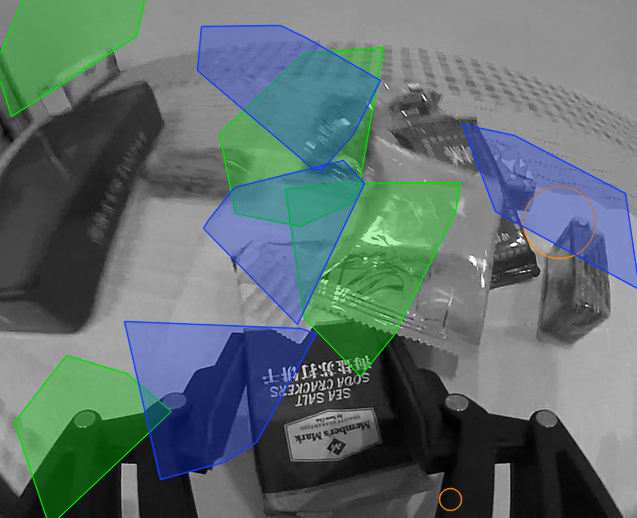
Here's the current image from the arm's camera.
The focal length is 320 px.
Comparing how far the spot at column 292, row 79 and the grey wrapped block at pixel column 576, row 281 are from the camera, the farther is the spot at column 292, row 79.
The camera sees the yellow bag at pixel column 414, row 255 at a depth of 12.5 cm.
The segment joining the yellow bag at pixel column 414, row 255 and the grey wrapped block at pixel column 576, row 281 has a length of 8.5 cm.
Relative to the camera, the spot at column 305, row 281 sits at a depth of 12.5 cm.
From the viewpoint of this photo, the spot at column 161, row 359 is 13.8 cm away.
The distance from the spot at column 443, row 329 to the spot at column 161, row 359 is 13.1 cm.
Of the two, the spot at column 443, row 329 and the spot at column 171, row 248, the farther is the spot at column 171, row 248.
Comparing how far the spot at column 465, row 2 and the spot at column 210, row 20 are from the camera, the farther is the spot at column 210, row 20.
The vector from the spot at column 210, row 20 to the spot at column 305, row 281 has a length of 50.2 cm.
